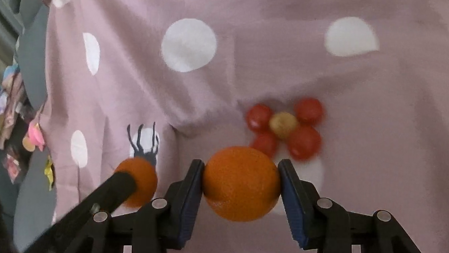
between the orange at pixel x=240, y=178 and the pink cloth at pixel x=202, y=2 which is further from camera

pink cloth

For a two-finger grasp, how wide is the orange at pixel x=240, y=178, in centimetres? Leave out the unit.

4.1

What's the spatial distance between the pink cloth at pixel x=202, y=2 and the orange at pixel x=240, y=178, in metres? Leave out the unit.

0.206

